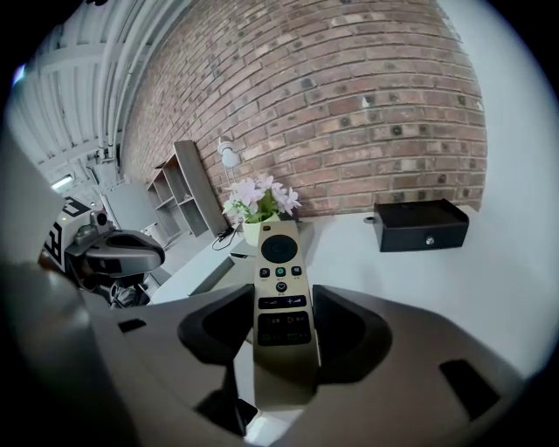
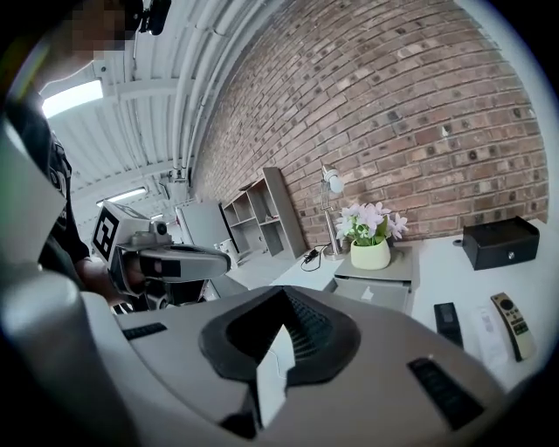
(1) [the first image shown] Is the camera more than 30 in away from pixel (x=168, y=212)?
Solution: Yes.
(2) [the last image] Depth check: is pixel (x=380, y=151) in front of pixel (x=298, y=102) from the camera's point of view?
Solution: Yes.
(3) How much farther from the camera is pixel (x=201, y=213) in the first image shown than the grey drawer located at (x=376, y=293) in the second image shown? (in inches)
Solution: 16.1
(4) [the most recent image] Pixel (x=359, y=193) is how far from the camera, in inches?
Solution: 22.1
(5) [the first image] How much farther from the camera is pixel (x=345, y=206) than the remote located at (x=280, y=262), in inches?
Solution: 15.8
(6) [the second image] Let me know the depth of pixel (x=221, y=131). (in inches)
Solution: 48.6
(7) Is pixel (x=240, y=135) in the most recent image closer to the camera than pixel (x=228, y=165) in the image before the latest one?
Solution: No.
